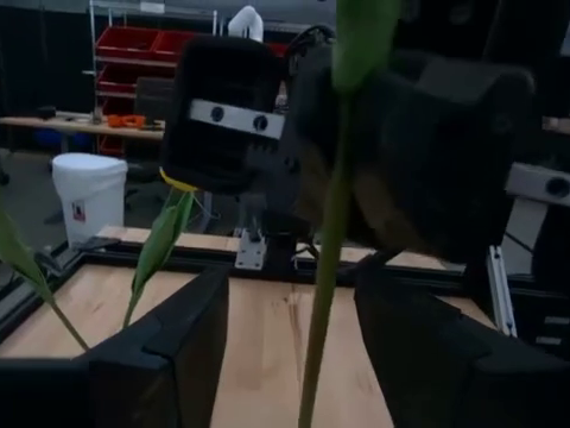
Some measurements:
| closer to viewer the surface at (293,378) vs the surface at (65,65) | surface at (293,378) |
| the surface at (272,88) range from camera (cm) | 17 |
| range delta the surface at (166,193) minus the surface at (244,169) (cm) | 323 |
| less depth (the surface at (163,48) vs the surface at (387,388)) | surface at (387,388) |
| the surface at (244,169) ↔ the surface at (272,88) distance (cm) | 4 |
